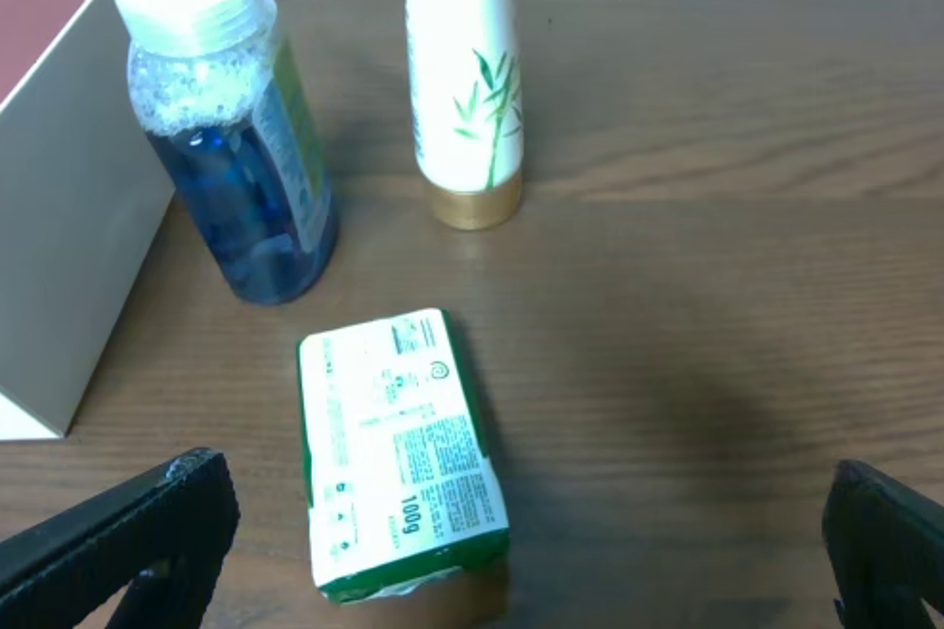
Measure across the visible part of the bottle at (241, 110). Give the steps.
Actual size: about 5.7 cm
Endpoints: (149, 139), (300, 92)
Apparent size = sqrt((300 - 149)^2 + (139 - 92)^2) = 158 px
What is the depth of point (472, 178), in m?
0.271
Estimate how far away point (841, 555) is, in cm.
9.0
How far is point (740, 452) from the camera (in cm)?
22.5
